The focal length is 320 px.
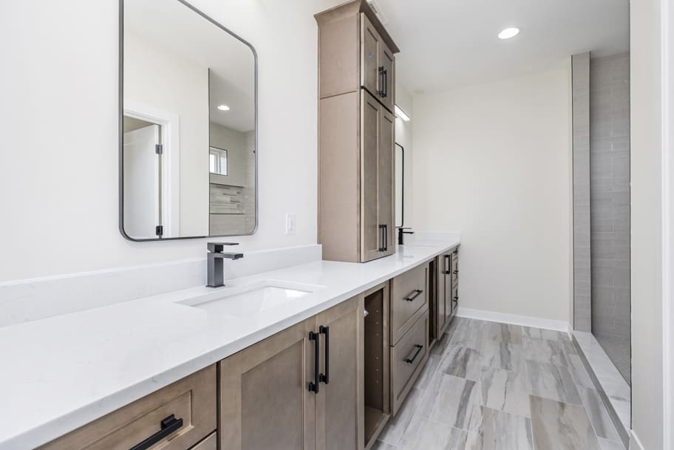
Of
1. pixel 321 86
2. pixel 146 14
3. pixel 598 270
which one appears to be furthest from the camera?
pixel 598 270

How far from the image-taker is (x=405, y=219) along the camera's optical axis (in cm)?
363

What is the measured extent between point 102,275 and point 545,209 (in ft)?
11.7

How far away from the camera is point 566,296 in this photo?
3104mm

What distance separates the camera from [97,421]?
0.46 metres

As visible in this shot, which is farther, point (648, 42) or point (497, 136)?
point (497, 136)

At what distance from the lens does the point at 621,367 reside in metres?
2.19

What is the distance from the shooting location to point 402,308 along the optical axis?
5.59 ft

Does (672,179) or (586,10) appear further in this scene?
(586,10)

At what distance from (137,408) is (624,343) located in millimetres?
3537

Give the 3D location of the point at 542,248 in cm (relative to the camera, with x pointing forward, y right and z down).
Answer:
(318, 207, 24)

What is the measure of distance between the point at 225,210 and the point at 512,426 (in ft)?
6.04

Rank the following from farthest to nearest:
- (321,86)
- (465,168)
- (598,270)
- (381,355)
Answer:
1. (465,168)
2. (598,270)
3. (321,86)
4. (381,355)

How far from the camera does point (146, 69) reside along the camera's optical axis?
1084 mm

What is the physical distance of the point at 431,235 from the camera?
12.0ft

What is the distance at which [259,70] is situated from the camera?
1.58 meters

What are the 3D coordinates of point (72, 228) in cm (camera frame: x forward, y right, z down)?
(90, -75, 1)

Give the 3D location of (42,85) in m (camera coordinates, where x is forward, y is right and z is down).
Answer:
(0.84, -0.78, -0.37)

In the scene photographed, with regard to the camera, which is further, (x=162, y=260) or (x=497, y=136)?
(x=497, y=136)

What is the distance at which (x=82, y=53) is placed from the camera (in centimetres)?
92

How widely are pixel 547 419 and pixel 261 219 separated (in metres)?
1.90

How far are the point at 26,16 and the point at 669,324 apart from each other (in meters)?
2.20

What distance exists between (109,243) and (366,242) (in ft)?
4.29
